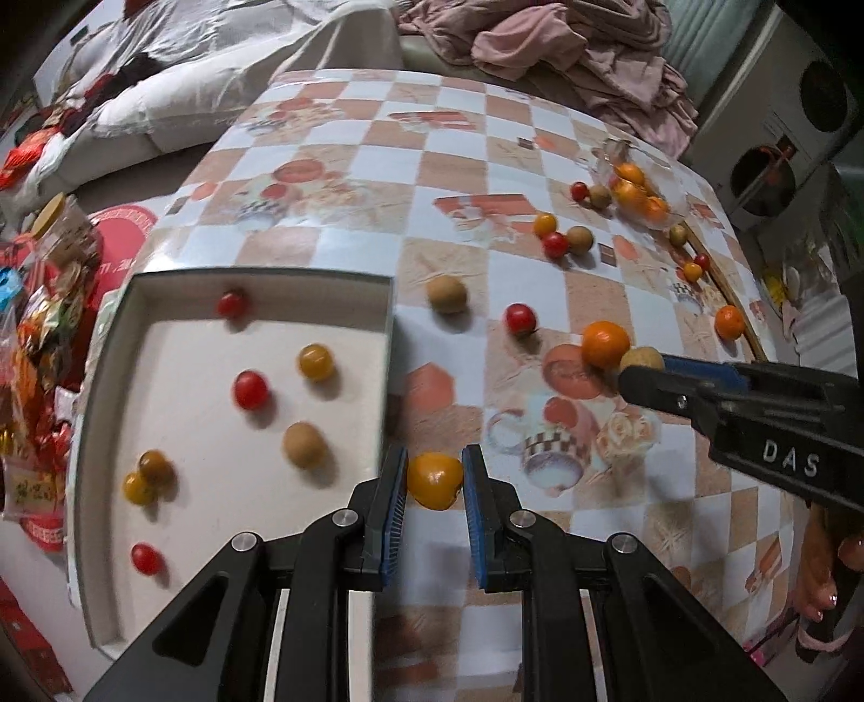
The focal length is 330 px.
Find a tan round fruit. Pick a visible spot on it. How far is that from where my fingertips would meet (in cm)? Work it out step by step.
Where the fingertips would meet: pixel (434, 455), depth ≈ 13.1 cm
Tan round fruit: pixel (445, 291), depth ≈ 20.8 cm
Forward = object depth - fingertip depth = 20.8 - 13.1 = 7.7 cm
Right of the fingertips ≈ 0.7 cm
Down from the fingertips ≈ -8.4 cm
Distance = √(forward² + right² + down²) = √(7.7² + 0.7² + (-8.4)²) = 11.4 cm
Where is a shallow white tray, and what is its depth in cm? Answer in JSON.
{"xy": [169, 366], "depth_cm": 18.1}
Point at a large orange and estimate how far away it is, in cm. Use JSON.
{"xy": [604, 342], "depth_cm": 20.5}
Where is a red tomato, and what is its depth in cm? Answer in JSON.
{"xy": [250, 388], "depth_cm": 16.7}
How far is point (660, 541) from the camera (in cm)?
18.8
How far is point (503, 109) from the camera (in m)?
0.352
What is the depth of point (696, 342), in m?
0.258
